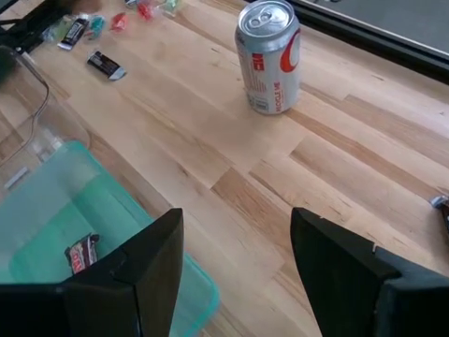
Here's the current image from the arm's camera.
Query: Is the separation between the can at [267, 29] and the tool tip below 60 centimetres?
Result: yes
